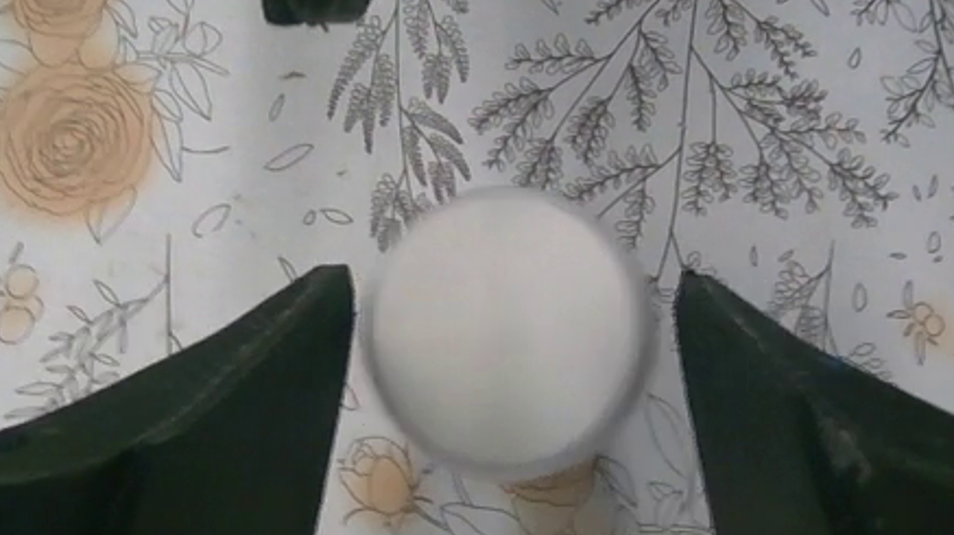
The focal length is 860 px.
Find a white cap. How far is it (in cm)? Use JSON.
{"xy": [507, 326], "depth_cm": 12.5}
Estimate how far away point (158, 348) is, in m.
0.208
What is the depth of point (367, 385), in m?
0.207
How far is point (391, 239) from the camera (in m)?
0.212
